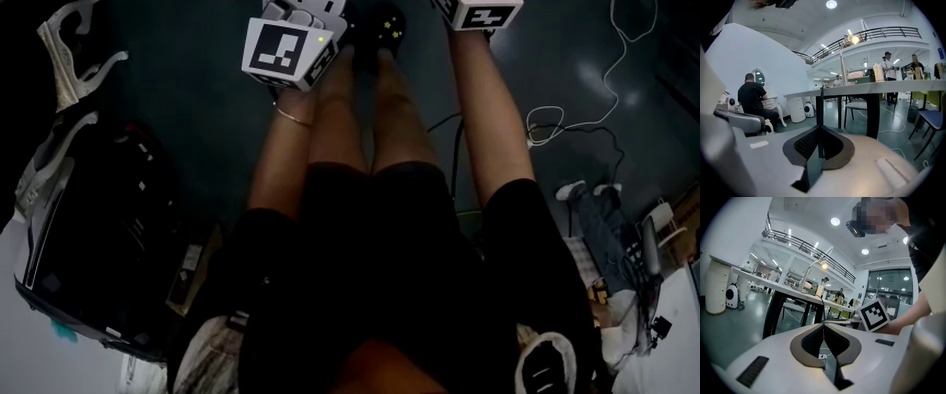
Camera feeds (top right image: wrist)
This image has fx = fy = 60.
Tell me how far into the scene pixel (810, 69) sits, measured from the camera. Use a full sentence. Looking through the camera, pixel (810, 69) is about 437.5 cm away.
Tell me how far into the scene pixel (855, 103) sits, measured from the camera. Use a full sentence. Looking through the camera, pixel (855, 103) is about 94.6 cm away.
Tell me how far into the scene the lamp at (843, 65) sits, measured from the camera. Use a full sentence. Looking through the camera, the lamp at (843, 65) is about 40.0 cm away.
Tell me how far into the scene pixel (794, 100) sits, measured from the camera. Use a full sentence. Looking through the camera, pixel (794, 100) is about 131.0 cm away.
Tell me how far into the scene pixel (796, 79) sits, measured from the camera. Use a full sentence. Looking through the camera, pixel (796, 79) is about 194.3 cm away.
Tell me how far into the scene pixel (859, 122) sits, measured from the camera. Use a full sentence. Looking through the camera, pixel (859, 122) is about 102.2 cm away.
